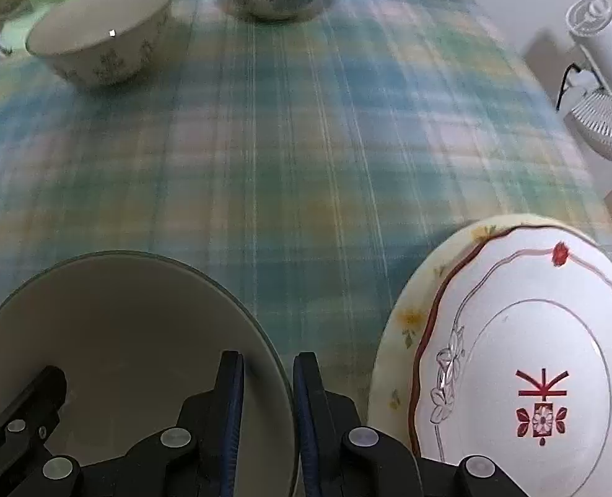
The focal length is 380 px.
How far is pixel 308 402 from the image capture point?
3.58 inches

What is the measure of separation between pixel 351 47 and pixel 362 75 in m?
0.044

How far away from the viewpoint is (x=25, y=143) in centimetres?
24.2

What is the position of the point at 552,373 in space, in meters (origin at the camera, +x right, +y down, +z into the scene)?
(0.134, 0.063, 0.165)

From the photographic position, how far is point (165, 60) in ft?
0.951

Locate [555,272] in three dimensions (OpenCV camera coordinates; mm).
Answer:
(135, 11, 173)

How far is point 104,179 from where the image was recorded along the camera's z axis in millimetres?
228

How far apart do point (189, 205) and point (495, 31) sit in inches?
16.04

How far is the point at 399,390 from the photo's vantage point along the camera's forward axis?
5.54 inches

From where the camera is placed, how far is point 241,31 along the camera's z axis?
31.4 centimetres

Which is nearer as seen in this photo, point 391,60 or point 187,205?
point 187,205

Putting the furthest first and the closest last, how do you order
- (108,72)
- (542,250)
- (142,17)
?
(142,17) → (108,72) → (542,250)

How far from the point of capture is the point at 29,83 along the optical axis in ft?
0.914

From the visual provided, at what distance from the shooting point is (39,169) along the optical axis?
9.06 inches

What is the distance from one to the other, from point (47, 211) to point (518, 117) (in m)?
0.385

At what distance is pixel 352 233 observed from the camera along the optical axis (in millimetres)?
222

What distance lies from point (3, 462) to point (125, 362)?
0.071 m

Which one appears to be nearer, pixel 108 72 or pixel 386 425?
pixel 386 425

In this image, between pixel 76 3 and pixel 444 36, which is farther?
pixel 444 36

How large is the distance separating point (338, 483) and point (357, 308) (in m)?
0.137

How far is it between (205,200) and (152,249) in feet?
0.145

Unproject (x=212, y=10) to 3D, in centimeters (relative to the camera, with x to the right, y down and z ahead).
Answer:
(-9.0, -25.1, 33.4)

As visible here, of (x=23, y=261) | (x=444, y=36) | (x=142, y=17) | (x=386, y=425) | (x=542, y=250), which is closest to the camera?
(x=386, y=425)
